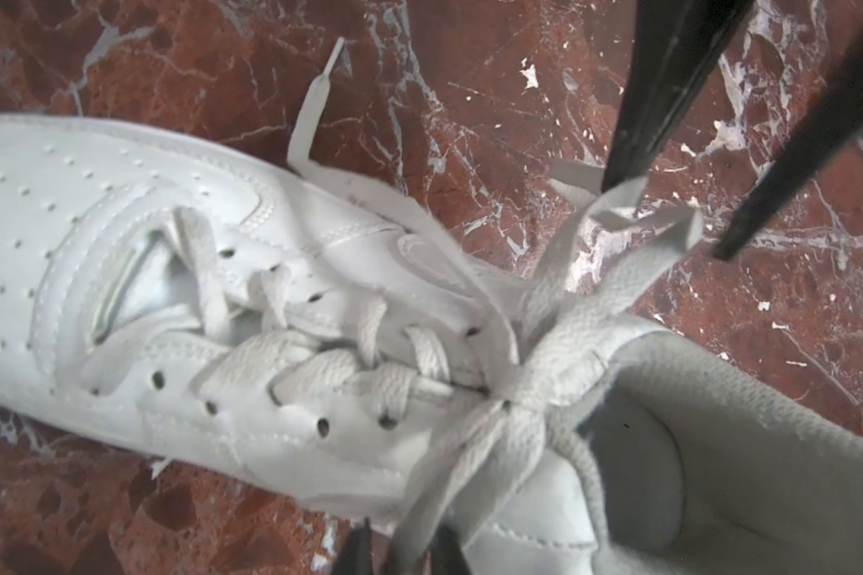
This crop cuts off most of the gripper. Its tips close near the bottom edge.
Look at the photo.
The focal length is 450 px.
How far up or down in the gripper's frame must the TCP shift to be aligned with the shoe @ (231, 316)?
Up: 0.036 meters.

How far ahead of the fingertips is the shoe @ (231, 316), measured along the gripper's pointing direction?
0.032 meters.

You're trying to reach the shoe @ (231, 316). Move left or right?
Left.

